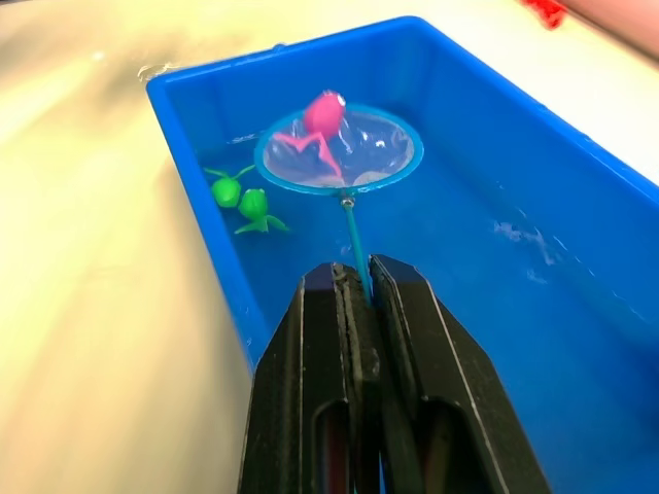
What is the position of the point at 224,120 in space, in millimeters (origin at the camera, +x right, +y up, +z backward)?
(-73, 84, -280)

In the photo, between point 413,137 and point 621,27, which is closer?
point 413,137

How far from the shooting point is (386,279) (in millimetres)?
75

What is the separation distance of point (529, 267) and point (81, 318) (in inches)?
10.69

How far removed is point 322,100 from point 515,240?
0.15 m

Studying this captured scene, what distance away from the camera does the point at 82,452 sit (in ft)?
0.65

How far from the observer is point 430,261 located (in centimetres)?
25.0

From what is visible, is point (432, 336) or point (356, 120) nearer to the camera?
point (432, 336)

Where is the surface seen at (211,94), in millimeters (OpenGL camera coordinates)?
(-78, 97, -264)

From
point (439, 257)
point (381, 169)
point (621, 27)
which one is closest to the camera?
point (381, 169)

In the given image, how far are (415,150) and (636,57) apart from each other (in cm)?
40.6

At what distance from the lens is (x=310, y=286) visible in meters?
0.07

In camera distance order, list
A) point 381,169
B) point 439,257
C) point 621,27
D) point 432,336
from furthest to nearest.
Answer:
point 621,27 > point 439,257 > point 381,169 > point 432,336

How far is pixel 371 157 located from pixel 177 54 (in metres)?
0.34

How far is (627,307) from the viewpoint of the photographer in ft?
0.71

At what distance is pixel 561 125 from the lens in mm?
226

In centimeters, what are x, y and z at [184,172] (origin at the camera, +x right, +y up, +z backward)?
(-7.4, 3.6, -20.7)

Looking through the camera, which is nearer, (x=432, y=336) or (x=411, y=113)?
(x=432, y=336)

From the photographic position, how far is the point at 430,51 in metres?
0.29

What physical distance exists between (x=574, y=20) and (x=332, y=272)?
56.6 centimetres

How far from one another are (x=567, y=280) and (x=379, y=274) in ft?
0.67

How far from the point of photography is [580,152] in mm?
216

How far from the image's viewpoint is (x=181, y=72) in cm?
25.2
